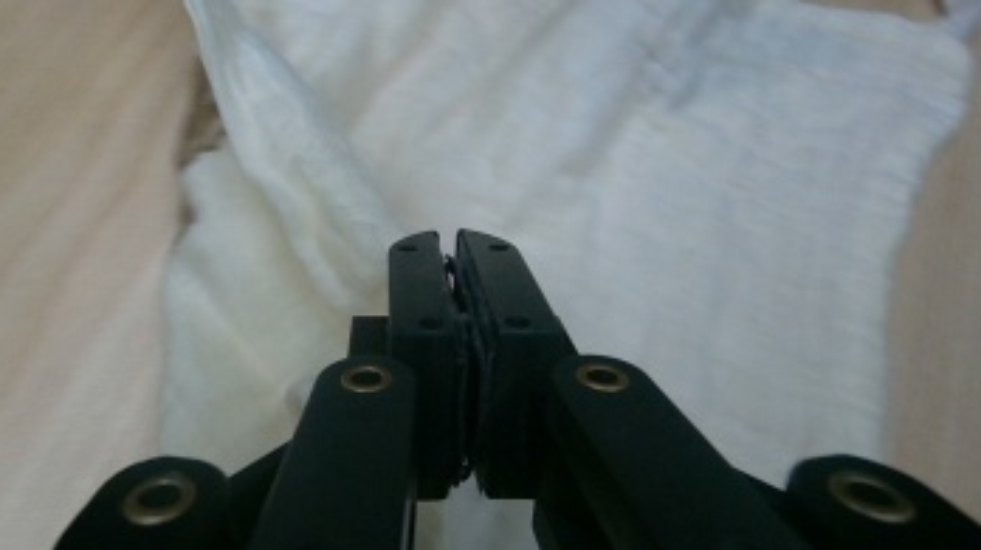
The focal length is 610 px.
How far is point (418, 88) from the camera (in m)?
0.176
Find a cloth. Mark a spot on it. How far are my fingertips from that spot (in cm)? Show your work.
Where the fingertips would meet: at (458, 304), depth ~ 11.2 cm
Cloth: at (613, 108), depth ~ 17.4 cm
Forward = object depth - fingertip depth = 17.4 - 11.2 = 6.2 cm
Right of the fingertips ~ 5.0 cm
Down from the fingertips ~ -5.5 cm
Total distance = sqrt(forward**2 + right**2 + down**2) = sqrt(6.2**2 + 5.0**2 + (-5.5)**2) = 9.7 cm
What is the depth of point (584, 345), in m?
0.147
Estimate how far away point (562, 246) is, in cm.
15.7
